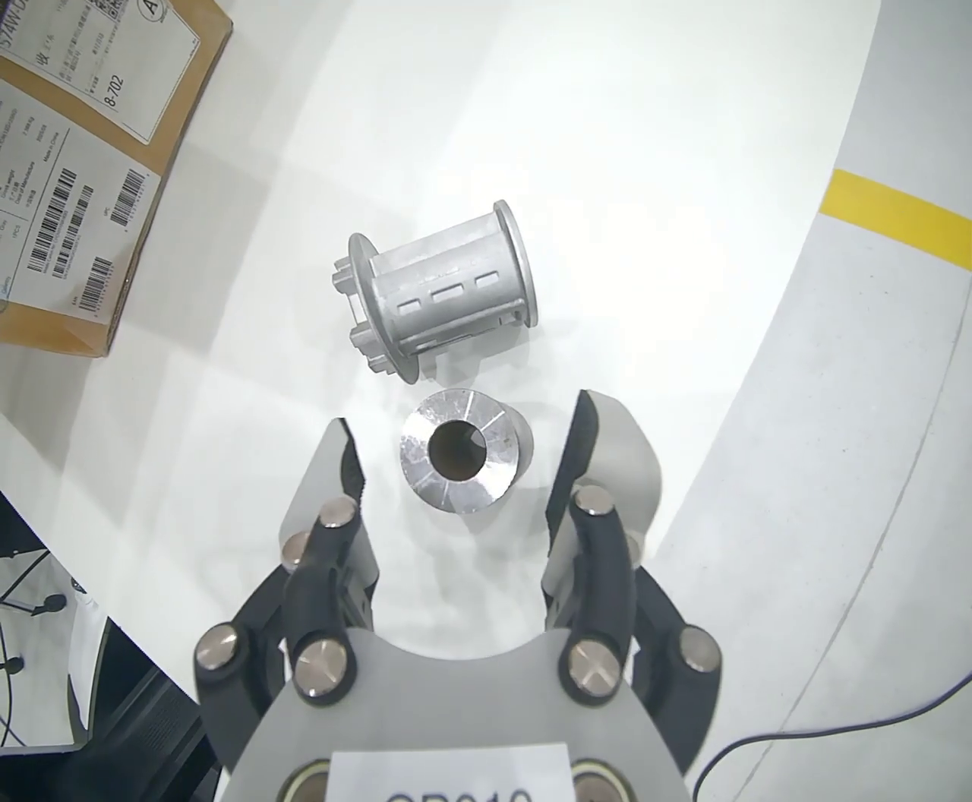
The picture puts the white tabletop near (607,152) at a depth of 15.7 cm.
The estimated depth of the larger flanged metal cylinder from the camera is 12.6 cm.
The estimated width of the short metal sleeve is 4.0 cm.
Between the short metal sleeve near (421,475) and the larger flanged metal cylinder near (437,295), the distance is 6.1 cm.
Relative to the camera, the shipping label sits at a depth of 19.3 cm.
